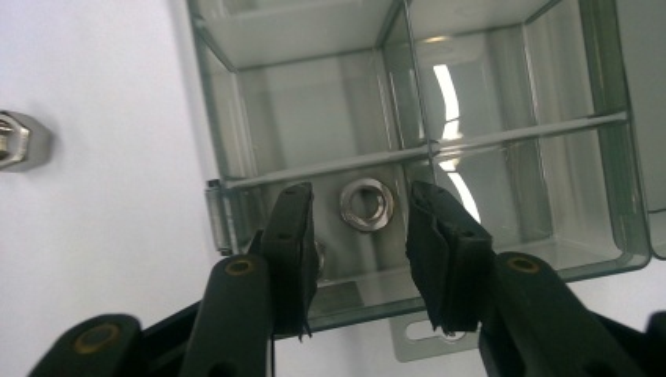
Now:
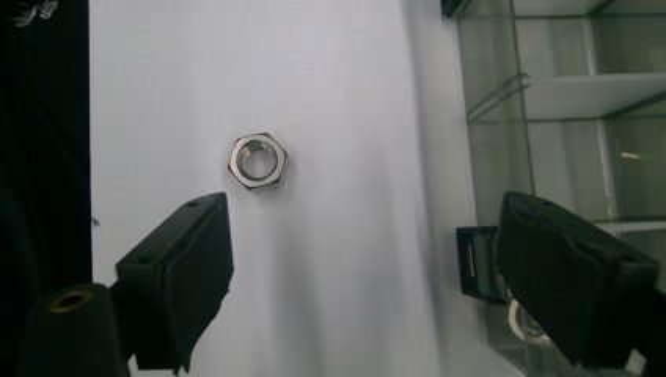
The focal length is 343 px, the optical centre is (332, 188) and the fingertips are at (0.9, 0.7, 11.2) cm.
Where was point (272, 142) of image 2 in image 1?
[10, 119]
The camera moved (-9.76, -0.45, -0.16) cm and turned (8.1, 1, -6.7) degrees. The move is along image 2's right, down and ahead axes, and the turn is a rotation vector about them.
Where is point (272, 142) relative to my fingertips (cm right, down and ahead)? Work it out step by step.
Same point in image 1: (10, 119)
Lens distortion: small
Corrected for the turn = (10, 119) rotated by (-8.1, -1, 6.7) degrees = (15, 131)
Shift in x = 15 − 272 = -257 px
Pixels from centre = 15 − 332 = -317 px
Depth = (focal length × move right − pixels from centre × move ahead) / shift = (343 × (-9.76) − (-317) × (-0.16)) / (-257) = (-3347.68 − 50.72) / (-257) = -3398.4 / (-257) = 13.2 cm
Right of the camera = (x − centre x) × depth / focal length = (272 − 332) × 13.2 / 343 = -2.3 cm
Down from the camera = (y − centre y) × depth / focal length = (142 − 188) × 13.2 / 343 = -1.8 cm
Offset = (right, down, depth) − fingertips = (-2.3, -1.8, 13.2) − (0.9, 0.7, 11.2) = (-3.2, -2.5, 2.0) cm
Between the fingers? no
